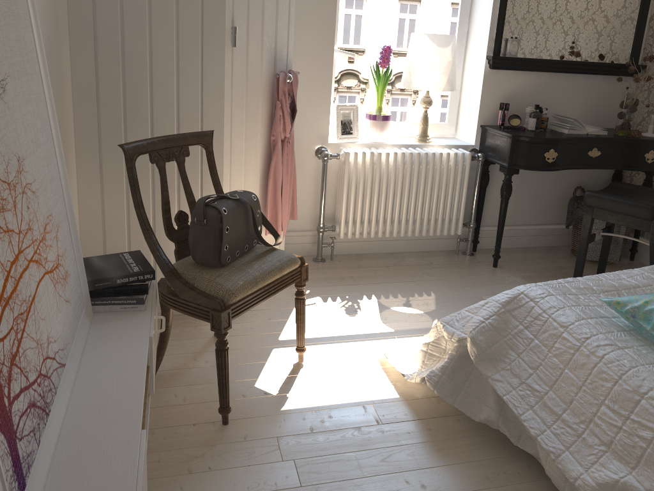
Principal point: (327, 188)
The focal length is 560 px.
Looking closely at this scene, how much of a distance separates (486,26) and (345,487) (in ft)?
8.81

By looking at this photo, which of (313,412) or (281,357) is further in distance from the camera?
(281,357)

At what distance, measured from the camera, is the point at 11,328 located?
1005 mm

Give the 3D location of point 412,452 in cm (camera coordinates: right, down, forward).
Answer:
(28, 86, 183)

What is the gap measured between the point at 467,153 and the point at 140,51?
195 cm

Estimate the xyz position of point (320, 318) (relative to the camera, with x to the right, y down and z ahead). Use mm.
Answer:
(-29, 614, 2676)

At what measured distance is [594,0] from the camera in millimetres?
3469

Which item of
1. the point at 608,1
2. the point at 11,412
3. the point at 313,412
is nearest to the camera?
the point at 11,412

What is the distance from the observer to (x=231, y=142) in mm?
2530

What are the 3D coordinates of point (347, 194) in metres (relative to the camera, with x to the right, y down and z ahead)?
(0.12, 0.03, 3.23)

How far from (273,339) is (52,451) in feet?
4.52

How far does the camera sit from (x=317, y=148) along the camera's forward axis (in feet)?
10.7

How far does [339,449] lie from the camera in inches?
72.0

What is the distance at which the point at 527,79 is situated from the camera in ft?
11.5

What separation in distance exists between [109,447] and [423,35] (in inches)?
107

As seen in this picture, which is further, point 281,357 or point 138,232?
point 138,232

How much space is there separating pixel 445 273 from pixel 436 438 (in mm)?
1460

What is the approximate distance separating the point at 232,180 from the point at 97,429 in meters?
1.49

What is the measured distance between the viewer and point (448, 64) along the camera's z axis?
329 cm

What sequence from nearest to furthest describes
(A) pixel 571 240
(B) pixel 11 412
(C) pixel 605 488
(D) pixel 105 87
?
(B) pixel 11 412 < (C) pixel 605 488 < (D) pixel 105 87 < (A) pixel 571 240

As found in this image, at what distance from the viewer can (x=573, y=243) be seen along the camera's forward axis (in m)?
3.74

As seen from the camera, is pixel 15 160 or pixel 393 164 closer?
pixel 15 160

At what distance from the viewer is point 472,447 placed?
1.88m
